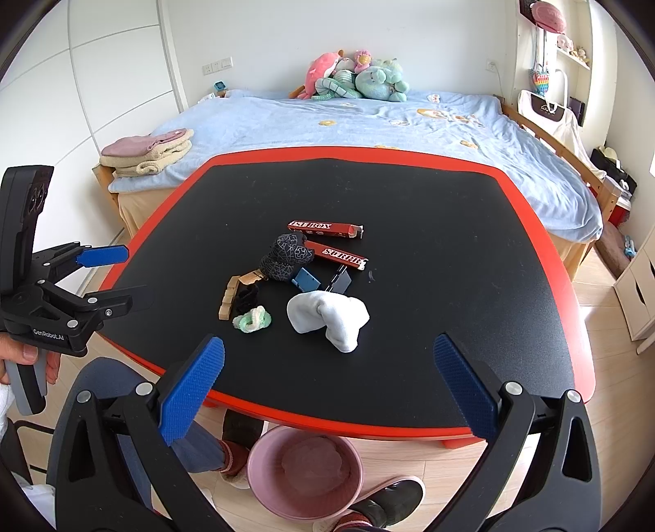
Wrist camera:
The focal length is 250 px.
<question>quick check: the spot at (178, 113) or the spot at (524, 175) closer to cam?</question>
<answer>the spot at (524, 175)</answer>
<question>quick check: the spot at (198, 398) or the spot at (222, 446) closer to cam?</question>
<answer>the spot at (198, 398)</answer>
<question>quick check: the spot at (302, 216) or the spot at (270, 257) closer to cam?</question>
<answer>the spot at (270, 257)</answer>
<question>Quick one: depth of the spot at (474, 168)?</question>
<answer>44.2 centimeters</answer>
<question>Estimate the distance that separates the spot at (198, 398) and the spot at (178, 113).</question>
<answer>223.5 centimeters</answer>
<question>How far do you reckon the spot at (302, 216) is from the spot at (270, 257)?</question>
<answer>11.6 centimeters</answer>
